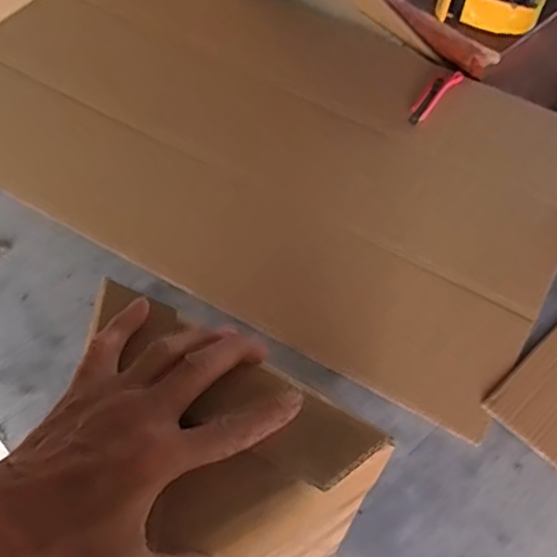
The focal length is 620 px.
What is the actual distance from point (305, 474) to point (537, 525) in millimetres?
482

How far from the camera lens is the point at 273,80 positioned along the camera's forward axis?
3.547 ft

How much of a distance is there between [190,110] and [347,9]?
38.8cm

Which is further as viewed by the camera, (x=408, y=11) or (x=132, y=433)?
(x=408, y=11)

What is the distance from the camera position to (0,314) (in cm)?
84.4

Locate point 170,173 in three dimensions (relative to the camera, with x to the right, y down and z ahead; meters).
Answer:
(-0.181, -0.175, 1.073)

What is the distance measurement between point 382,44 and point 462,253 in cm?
48.6

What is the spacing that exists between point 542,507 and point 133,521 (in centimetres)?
57.4

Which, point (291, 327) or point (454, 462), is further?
point (291, 327)

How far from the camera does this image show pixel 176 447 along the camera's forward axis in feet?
1.06

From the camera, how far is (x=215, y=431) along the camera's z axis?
335 mm

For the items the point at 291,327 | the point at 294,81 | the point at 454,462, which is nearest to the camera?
the point at 454,462

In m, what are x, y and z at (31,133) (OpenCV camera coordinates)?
(-0.407, -0.236, 1.067)

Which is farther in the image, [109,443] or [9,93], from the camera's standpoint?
[9,93]

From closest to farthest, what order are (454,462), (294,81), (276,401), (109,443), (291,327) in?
(109,443) < (276,401) < (454,462) < (291,327) < (294,81)

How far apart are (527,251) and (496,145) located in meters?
0.21

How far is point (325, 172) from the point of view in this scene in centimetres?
103.3

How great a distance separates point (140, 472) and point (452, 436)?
1.778 feet

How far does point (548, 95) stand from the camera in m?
1.64

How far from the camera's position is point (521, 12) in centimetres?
107.6

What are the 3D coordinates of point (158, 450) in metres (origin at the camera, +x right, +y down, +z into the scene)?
(-0.062, 0.089, 0.319)

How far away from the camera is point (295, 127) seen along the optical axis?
1.06m

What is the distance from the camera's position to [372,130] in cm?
105.8
